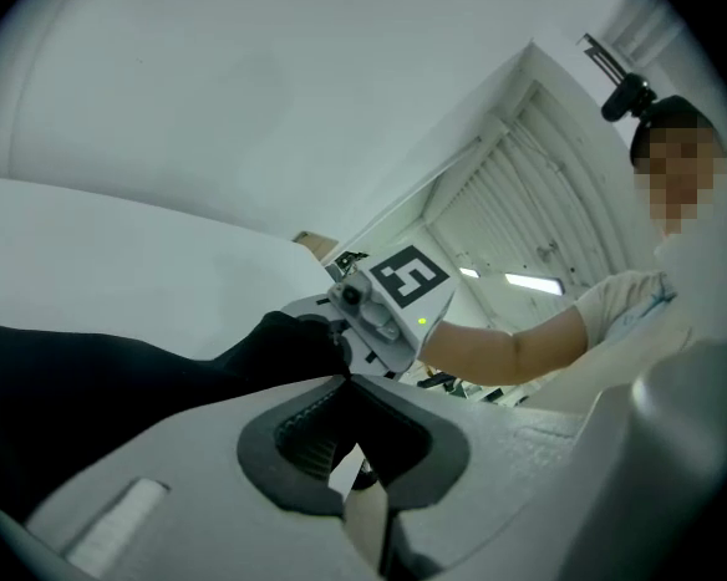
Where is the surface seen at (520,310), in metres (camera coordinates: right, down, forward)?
(3.409, 0.451, 3.446)

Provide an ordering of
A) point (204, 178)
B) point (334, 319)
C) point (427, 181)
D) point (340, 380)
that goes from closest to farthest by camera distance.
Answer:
point (340, 380), point (334, 319), point (204, 178), point (427, 181)

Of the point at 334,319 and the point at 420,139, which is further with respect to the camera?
the point at 420,139

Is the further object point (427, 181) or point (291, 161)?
point (427, 181)

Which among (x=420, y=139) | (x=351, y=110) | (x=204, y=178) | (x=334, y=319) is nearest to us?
(x=334, y=319)

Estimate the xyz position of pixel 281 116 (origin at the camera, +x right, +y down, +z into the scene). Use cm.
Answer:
(-19.2, -42.6, 32.8)

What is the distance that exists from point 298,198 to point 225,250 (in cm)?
46.1

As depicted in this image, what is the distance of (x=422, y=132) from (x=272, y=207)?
869 millimetres

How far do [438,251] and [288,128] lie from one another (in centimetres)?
507.2

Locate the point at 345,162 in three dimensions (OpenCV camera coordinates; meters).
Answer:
(-0.069, -0.531, 0.680)

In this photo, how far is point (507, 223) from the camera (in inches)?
90.90

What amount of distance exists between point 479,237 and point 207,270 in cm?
410.9

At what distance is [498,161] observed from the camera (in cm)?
164.2

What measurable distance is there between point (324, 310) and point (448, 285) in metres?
0.113

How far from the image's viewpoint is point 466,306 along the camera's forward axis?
4.963m

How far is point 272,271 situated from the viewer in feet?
1.440

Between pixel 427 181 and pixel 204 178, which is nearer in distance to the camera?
pixel 204 178

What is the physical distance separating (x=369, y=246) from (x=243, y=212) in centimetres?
346.2

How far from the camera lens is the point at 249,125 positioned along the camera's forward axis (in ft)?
0.962

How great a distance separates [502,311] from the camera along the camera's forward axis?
447.1cm

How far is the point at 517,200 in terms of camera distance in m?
1.830

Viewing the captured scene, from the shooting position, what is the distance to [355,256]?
146.91 inches

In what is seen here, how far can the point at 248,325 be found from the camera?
0.289 m
